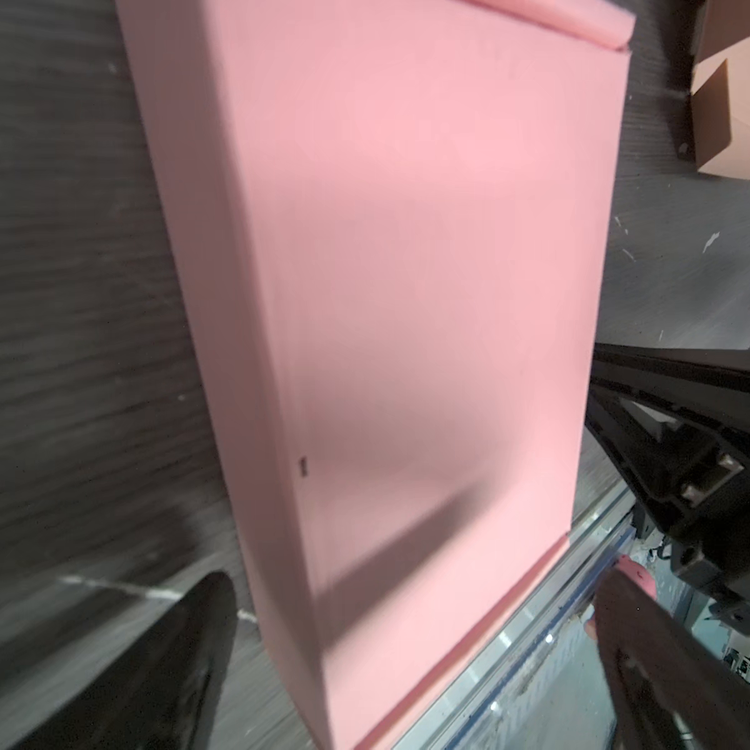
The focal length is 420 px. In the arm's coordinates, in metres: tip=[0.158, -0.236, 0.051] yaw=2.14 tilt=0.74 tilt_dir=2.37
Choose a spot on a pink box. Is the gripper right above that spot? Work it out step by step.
Pink box: at (384, 144)
Spot straight below the gripper: (400, 595)
Gap right in the image: about -0.004 m
Gap up in the image: about 0.087 m
Image right, in the arm's axes = (cos(yaw), sin(yaw)) = (cos(2.14), sin(2.14)) = (-0.539, 0.842)
Image up, in the arm's axes = (-sin(yaw), cos(yaw)) = (-0.842, -0.539)
Move = gap right * image right + gap up * image up = -0.004 * (-0.539, 0.842) + 0.087 * (-0.842, -0.539) = (-0.071, -0.050) m
Target = tip + move = (0.158, -0.236) + (-0.071, -0.050) = (0.087, -0.286) m
Length of the move = sqrt((-0.071)^2 + (-0.050)^2) = 0.087 m
Lined up (within 0.02 m)? 0.087 >= 0.02, so no
